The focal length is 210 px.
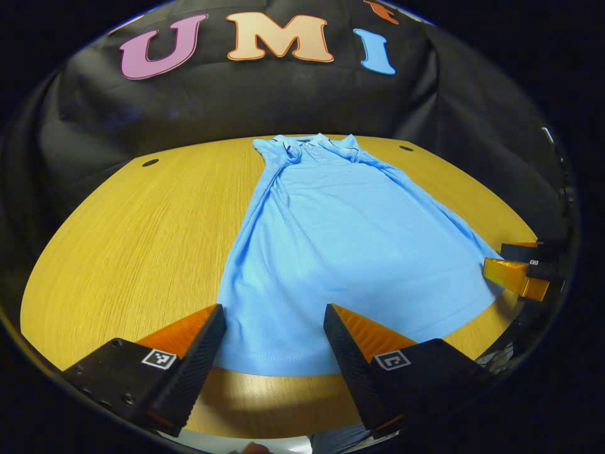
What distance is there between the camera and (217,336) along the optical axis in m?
0.11

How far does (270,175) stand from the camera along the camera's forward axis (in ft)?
0.99

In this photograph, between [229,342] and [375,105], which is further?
[375,105]

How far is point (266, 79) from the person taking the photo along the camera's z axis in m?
0.45

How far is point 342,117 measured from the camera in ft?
2.00

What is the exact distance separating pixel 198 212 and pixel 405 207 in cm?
28.9

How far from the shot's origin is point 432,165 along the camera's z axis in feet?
1.51

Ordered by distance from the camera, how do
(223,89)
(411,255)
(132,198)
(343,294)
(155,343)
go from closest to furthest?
(155,343) → (343,294) → (411,255) → (132,198) → (223,89)

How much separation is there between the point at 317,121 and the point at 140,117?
59.1cm

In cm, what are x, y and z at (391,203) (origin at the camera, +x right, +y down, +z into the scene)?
(13.0, -3.8, 27.1)

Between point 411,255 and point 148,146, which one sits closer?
point 411,255

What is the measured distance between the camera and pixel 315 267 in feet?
0.58

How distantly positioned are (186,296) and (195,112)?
60.3 centimetres

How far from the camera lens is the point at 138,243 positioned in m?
0.19

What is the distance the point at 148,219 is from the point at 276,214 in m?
0.19

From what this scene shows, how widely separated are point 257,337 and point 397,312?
11.3 centimetres

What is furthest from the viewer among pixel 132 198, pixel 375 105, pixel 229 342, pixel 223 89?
pixel 375 105

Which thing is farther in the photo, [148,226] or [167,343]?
[148,226]

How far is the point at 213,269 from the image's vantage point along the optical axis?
171 mm

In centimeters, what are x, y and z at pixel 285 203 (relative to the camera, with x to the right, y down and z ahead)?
(-2.2, -3.3, 25.4)

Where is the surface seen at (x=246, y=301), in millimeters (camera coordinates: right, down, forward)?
(-43, 67, 146)

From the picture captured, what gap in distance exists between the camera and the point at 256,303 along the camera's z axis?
0.476 ft

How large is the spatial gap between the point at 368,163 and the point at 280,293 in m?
0.34
